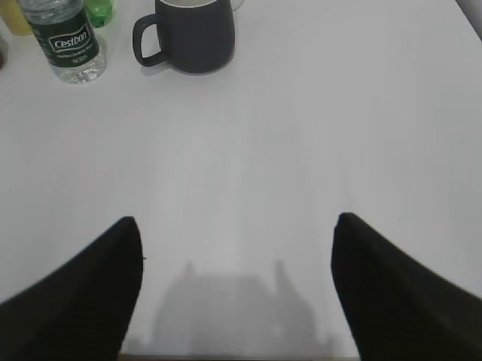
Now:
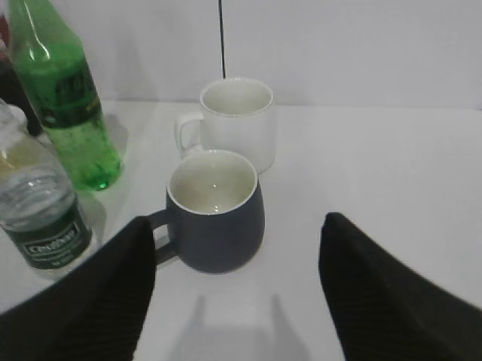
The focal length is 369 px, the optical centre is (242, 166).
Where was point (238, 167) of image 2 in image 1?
out of view
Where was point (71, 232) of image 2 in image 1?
[84, 33]
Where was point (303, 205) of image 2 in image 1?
[267, 30]
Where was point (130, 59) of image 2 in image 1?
out of view
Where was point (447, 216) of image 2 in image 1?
[379, 31]
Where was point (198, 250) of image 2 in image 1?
[184, 45]
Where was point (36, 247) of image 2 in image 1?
[60, 42]
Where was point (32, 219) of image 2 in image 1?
[55, 13]
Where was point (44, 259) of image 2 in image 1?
[66, 56]
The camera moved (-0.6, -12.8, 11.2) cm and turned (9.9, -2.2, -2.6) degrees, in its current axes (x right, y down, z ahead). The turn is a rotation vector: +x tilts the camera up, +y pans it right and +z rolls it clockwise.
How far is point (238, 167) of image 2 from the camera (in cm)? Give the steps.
Same point in image 1: out of view, so can't triangulate
Depth ≈ 33.1 cm
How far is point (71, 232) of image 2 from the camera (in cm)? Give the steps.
Same point in image 1: (84, 33)
Lens distortion: small
With the camera's turn undone = (84, 33) rotated by (-9.9, 2.2, 2.6) degrees = (112, 97)
Parallax in y = 97 − 232 = -135 px
Pixels from centre = 97 − 166 = -69 px
Depth = (focal length × move down − pixels from centre × move ahead) / parallax = (369 × (-12.8) − (-69) × 11.2) / (-135) = (-4723.2 − (-772.8)) / (-135) = -3950.4 / (-135) = 29.3 cm
